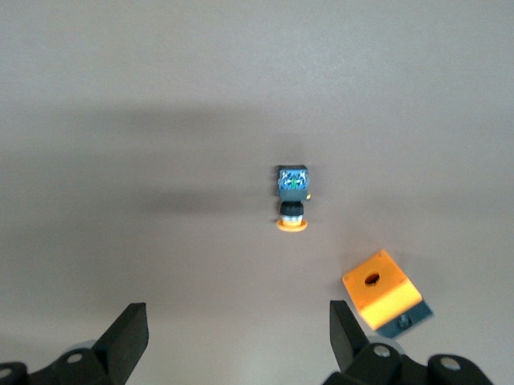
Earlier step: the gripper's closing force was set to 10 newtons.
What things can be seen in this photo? A small toy figure with an orange base, an orange and dark blue-grey blocky object, and two black gripper fingers are on or above a pale grey surface.
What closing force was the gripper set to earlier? It was set to 10 newtons.
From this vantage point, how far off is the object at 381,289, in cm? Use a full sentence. The distance from the camera to the object at 381,289 is 37.3 centimeters.
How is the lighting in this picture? The light is soft and fairly even, with faint blurry shadows across the surface.
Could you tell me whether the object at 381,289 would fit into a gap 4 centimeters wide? No.
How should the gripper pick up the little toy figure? Close the fingers gently around the sides of its body, since it is small and could slip or be knocked away.
